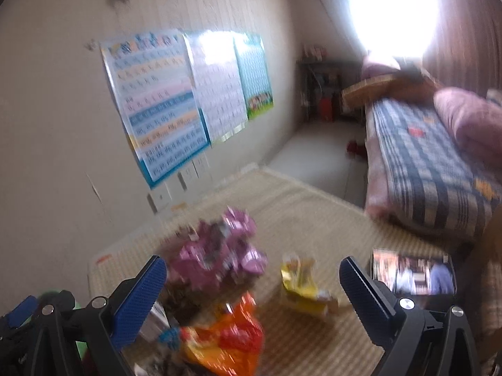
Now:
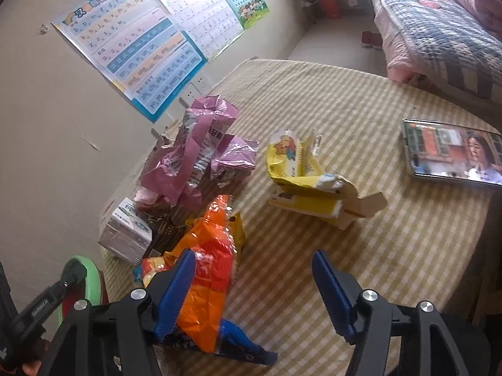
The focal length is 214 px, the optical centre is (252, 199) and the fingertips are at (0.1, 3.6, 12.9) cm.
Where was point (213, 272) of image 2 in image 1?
[251, 344]
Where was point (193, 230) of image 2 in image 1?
[231, 315]
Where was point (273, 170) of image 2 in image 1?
[286, 283]
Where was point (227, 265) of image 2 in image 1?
[260, 340]
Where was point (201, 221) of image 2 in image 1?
[237, 309]
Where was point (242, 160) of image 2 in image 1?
[255, 266]
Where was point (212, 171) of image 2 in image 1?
[233, 270]
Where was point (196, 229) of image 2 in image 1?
[233, 315]
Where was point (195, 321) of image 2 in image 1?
[234, 373]
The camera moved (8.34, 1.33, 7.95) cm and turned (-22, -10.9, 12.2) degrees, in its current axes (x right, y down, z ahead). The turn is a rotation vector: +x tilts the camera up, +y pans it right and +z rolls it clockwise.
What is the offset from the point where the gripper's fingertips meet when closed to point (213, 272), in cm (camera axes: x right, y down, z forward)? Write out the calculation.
Same point in image 1: (251, 344)
Lens distortion: too large to triangulate
Depth ≈ 13.2 cm
Right of the camera ≈ -2.6 cm
Down from the camera ≈ 4.7 cm
Offset = (right, down, depth) − fingertips = (-2.6, 4.7, 13.2) − (0.1, 3.6, 12.9) = (-2.7, 1.1, 0.3) cm
Between the fingers? maybe
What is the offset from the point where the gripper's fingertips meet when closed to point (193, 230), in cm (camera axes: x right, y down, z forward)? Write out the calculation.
Same point in image 1: (231, 315)
Lens distortion: noticeable, but triangulation still works here
Corrected for the turn = (231, 315) rotated by (22, 10.9, -12.2) degrees = (286, 222)
Disparity in x = 286 − 193 = 93 px
Pixels from centre = 286 − 252 = 34 px
Depth = (focal length × move right − pixels from centre × move ahead) ÷ disparity = (214 × 8.34 − 34 × 7.95) ÷ 93 = (1784.76 − 270.3) ÷ 93 = 1514.46 ÷ 93 = 16.3 cm
Right of the camera ≈ -4.7 cm
Down from the camera ≈ 2.4 cm
Offset = (right, down, depth) − fingertips = (-4.7, 2.4, 16.3) − (0.1, 3.6, 12.9) = (-4.8, -1.2, 3.4) cm
Between the fingers? no
